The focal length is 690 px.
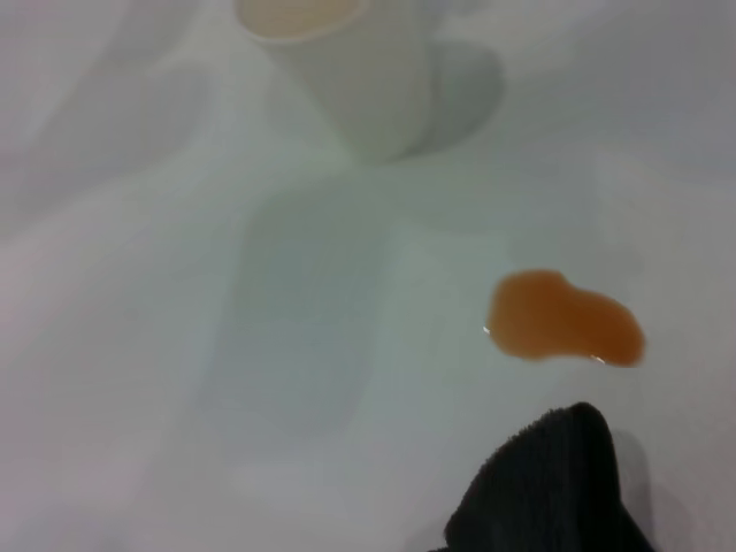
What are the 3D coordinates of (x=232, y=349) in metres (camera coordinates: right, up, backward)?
(-0.062, -0.031, -0.302)

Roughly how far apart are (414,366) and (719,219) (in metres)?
0.124

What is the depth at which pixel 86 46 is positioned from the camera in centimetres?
47.3

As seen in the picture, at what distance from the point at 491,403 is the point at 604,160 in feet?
0.371

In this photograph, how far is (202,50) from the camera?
42.7cm

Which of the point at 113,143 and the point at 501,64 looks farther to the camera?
the point at 113,143

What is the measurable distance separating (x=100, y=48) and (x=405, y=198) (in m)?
0.274

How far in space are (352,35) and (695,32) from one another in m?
0.153

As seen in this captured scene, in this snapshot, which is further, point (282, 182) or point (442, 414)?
point (282, 182)

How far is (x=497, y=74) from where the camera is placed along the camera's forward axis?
0.332 meters

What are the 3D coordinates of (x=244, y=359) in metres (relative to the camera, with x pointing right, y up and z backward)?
(-0.056, -0.035, -0.296)

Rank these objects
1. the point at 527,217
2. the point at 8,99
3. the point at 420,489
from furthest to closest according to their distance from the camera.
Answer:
the point at 8,99 > the point at 527,217 > the point at 420,489

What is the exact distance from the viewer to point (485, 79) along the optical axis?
1.092 feet

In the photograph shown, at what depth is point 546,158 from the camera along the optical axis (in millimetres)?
298

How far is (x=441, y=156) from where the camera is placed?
0.318m

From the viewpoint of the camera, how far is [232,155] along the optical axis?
0.368 meters

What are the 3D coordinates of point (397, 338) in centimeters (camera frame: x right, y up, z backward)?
(0.9, -2.4, -27.7)

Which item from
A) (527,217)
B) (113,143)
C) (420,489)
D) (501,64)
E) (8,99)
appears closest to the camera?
(420,489)

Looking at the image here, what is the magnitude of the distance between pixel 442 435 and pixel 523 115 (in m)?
0.151

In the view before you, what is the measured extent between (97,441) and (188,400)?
0.044m

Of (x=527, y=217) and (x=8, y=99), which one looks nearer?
(x=527, y=217)

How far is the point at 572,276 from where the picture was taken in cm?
26.6

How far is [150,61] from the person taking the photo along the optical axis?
1.441 feet
